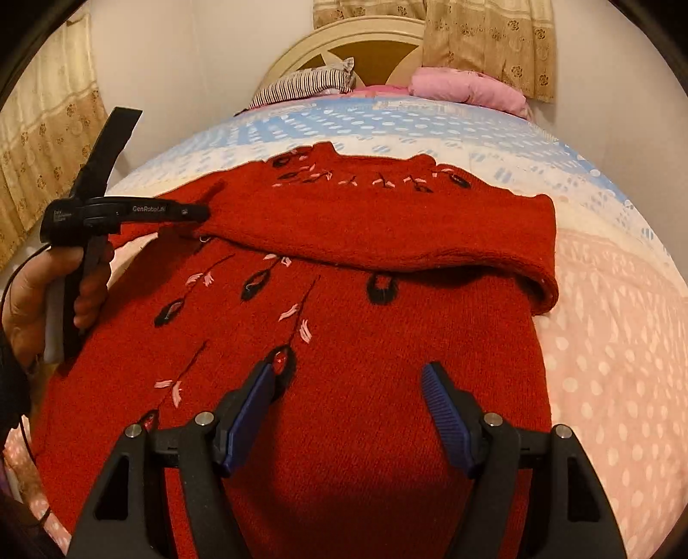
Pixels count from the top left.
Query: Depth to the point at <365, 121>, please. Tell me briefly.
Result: Depth: 527 millimetres.
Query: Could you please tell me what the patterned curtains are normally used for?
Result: They are normally used to cover a window to block light and give privacy.
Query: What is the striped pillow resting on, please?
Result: On the bed.
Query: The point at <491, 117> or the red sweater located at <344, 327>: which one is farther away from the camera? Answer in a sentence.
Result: The point at <491, 117> is farther.
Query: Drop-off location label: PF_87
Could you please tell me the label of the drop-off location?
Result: The drop-off location label is PF_87.
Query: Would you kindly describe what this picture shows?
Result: A red knitted sweater with dark and pink decorations lies partly folded on a bed, with a hand holding a black device at the left and two black gripper jaws with blue pads in front.
